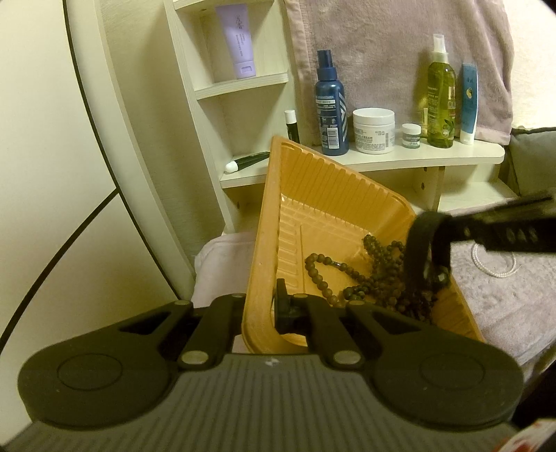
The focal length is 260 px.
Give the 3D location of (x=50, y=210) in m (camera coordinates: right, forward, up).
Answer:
(-0.312, 0.264, 0.014)

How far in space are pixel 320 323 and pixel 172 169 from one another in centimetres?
44.9

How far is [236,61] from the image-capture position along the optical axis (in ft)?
0.947

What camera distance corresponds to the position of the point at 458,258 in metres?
0.278

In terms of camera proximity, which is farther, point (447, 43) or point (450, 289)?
point (447, 43)

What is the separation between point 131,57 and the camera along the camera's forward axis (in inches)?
12.75

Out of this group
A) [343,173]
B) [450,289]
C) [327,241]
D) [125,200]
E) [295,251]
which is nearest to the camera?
[450,289]

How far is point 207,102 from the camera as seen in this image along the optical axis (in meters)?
0.326

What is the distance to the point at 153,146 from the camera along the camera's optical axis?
16.73 inches

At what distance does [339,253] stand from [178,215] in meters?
0.358

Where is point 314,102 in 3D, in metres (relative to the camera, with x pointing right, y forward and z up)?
(0.063, 0.355, 0.178)

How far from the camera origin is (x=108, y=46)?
30.2cm

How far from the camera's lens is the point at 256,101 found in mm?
378

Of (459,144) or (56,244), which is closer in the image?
(56,244)

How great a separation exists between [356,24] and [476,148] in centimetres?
28.3

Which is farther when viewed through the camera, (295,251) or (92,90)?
(92,90)

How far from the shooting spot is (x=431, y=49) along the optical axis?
283 mm

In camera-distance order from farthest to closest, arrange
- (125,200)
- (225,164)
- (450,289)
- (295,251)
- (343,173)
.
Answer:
(125,200), (225,164), (343,173), (295,251), (450,289)

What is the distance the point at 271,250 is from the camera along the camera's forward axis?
0.140 metres

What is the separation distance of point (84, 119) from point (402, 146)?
1.717 ft

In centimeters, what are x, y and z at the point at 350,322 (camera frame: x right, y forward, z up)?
(2.6, 8.0, -3.4)

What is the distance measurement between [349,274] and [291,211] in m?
0.101

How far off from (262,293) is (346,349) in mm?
57
